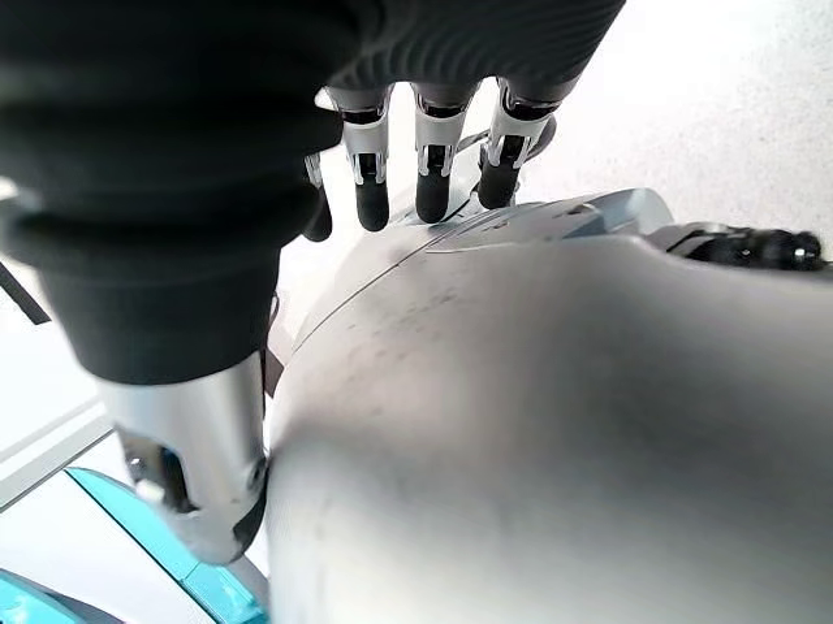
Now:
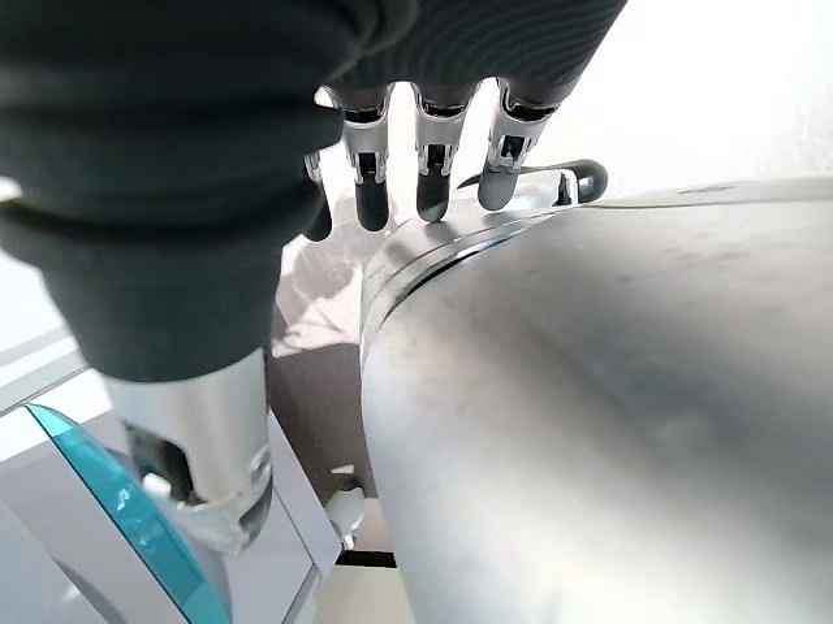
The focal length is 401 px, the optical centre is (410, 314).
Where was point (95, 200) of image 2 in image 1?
on the gripper
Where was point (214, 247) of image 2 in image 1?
on the gripper
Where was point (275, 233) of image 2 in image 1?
on the gripper
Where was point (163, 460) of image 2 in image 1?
on the gripper
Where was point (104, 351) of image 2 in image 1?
on the gripper
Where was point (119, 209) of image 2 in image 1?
on the gripper
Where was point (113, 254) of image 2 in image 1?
on the gripper
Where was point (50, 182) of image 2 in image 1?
on the gripper
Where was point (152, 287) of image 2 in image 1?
on the gripper
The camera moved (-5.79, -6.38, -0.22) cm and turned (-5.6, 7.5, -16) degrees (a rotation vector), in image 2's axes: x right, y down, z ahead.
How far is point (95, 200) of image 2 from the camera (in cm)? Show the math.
Match in image 1: it moves with the camera, so can't triangulate
Depth by eye ≈ 4.2 cm
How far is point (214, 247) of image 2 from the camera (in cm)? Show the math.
Match in image 1: it moves with the camera, so can't triangulate
Depth by eye ≈ 4.7 cm
